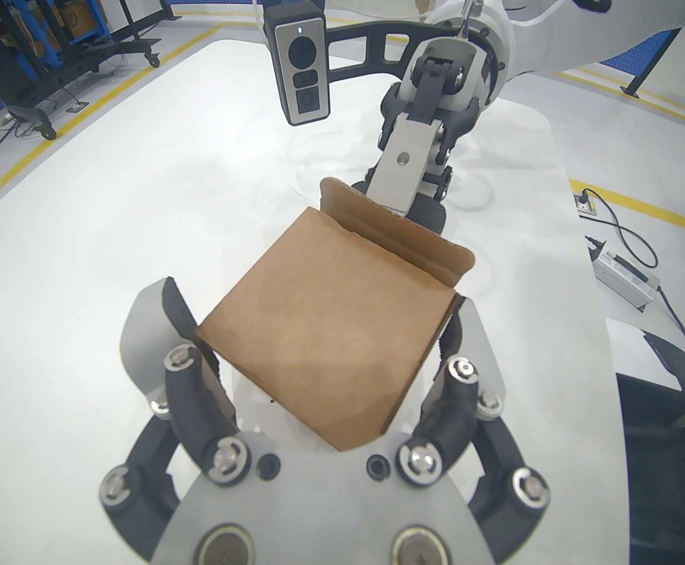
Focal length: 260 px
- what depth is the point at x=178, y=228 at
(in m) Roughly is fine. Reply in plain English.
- Seen from the camera, the point at x=178, y=228 lies at a depth of 0.23 m.
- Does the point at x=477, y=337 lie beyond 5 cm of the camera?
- yes
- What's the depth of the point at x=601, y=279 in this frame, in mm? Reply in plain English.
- Looking through the camera, the point at x=601, y=279 is about 938 mm away.
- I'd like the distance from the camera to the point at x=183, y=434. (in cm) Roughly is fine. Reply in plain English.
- In this image, the depth of the point at x=183, y=434 is roughly 7 cm.
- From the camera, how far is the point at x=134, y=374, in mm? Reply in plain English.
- The point at x=134, y=374 lies at roughly 85 mm from the camera.
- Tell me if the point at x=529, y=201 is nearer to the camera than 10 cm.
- no
